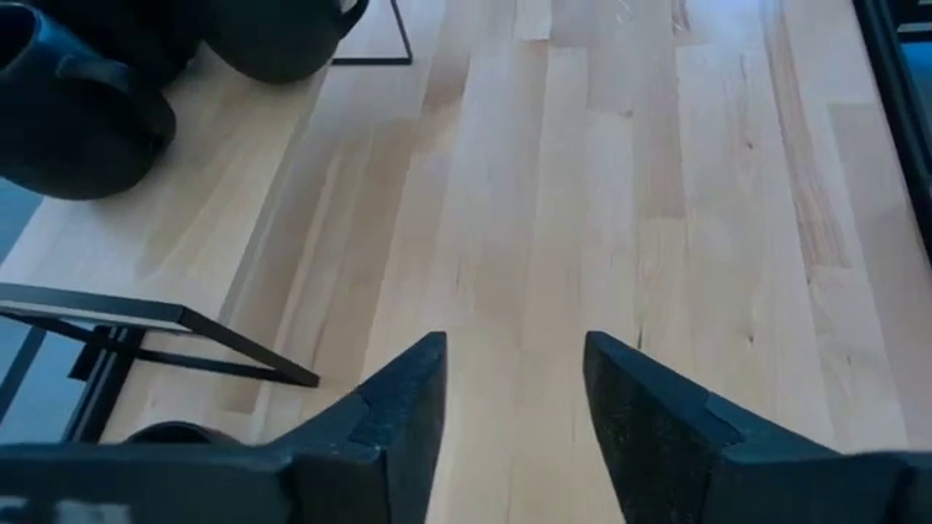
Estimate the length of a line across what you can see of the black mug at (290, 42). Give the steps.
True size ≈ 9.0 cm
Edge pixels: (207, 42), (338, 42)
Size in pixels = 338 - 207 = 131 px
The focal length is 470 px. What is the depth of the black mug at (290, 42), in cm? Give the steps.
Depth = focal length * true size / size in pixels = 470 * 9.0 / 131 = 32.3 cm
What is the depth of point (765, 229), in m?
0.422
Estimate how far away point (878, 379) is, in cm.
35.7
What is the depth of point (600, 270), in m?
0.429
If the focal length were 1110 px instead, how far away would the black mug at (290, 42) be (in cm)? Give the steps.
Depth = focal length * true size / size in pixels = 1110 * 9.0 / 131 = 76.3 cm
